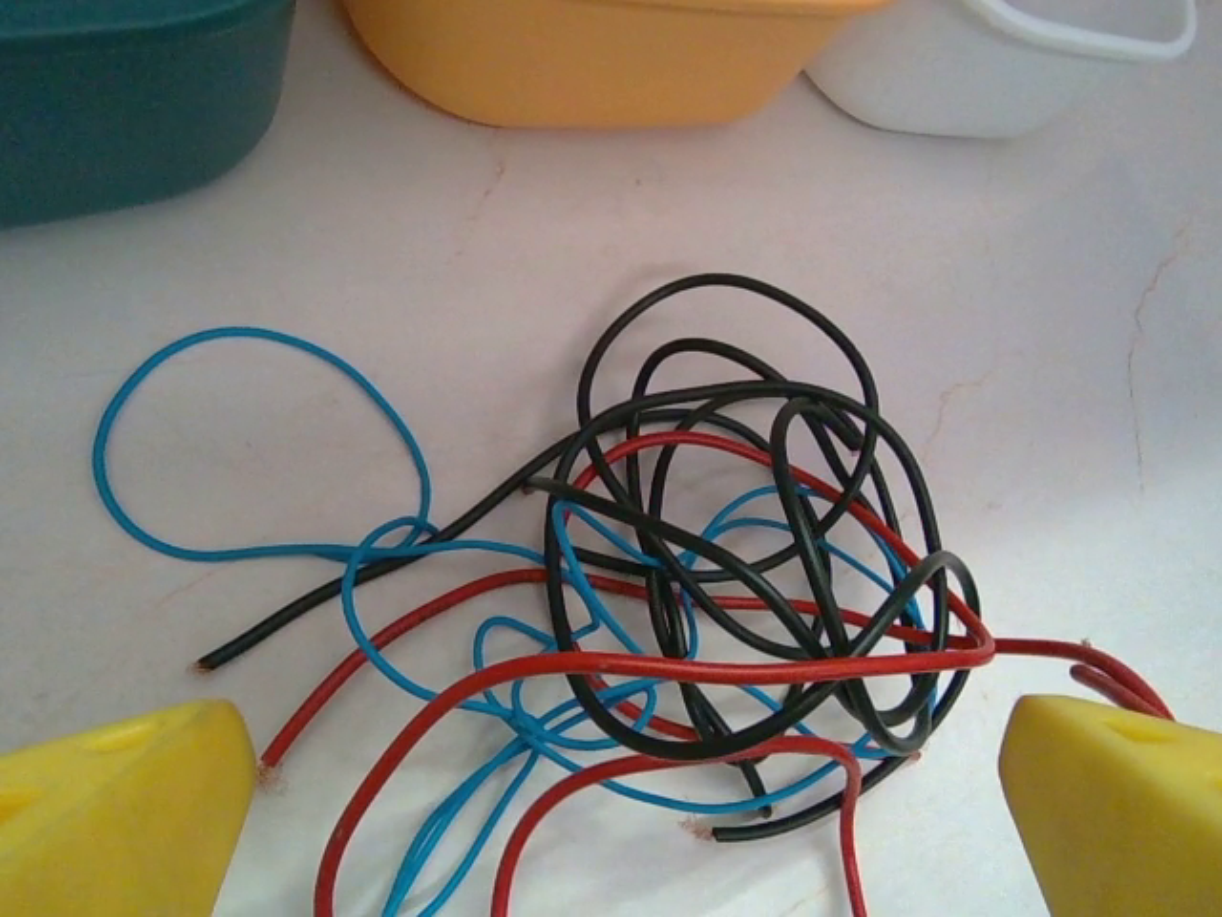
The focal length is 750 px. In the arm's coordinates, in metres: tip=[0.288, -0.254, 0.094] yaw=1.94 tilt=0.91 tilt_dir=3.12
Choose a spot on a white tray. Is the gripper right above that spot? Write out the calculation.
White tray: at (993, 77)
Where the gripper would land: (463, 743)
Gap right in the image ≈ 0.154 m
Gap up in the image ≈ 0.210 m
Image right, in the arm's axes = (cos(yaw), sin(yaw)) = (cos(1.94), sin(1.94)) = (-0.361, 0.933)
Image up, in the arm's axes = (-sin(yaw), cos(yaw)) = (-0.933, -0.361)
Move = gap right * image right + gap up * image up = 0.154 * (-0.361, 0.933) + 0.210 * (-0.933, -0.361) = (-0.252, 0.068) m
Goal = tip + move = (0.288, -0.254) + (-0.252, 0.068) = (0.036, -0.186) m
Distance to move = sqrt((-0.252)^2 + 0.068^2) = 0.261 m
Lined up (within 0.02 m)? 0.261 >= 0.02, so no
